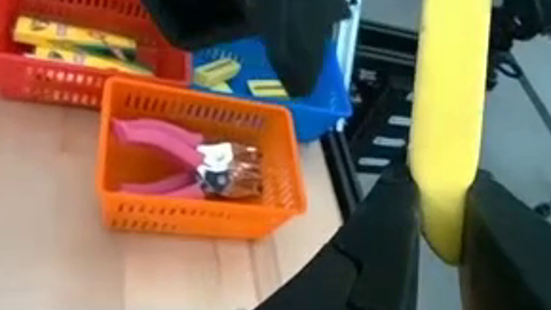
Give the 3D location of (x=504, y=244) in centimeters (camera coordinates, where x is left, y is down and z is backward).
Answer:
(-2.8, 1.1, -7.3)

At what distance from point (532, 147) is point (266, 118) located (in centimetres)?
198.8

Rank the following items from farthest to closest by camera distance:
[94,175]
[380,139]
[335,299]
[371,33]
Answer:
[380,139] → [371,33] → [94,175] → [335,299]

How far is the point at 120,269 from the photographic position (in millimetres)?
469

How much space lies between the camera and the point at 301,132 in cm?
59.3

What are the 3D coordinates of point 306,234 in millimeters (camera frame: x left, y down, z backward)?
(-29, 69, -549)

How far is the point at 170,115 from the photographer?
527mm

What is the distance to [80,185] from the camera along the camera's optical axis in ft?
1.643

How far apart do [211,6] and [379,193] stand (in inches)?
5.19

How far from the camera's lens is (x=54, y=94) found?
1.727 feet

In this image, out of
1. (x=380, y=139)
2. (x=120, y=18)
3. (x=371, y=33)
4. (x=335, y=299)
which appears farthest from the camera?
(x=380, y=139)

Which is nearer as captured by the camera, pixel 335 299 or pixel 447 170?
pixel 335 299

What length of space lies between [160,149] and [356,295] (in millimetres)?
428

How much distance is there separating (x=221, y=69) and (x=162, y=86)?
0.114m

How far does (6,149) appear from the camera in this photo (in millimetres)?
498

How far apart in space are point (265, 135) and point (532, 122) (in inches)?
83.37

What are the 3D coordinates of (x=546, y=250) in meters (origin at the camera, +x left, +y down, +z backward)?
(-0.032, 0.012, -0.071)

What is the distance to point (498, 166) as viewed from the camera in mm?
2111

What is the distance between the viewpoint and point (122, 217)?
474 millimetres

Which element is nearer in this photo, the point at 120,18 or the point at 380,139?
the point at 120,18

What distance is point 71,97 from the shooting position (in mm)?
532

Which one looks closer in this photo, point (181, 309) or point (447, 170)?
point (447, 170)

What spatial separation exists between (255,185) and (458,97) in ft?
1.400
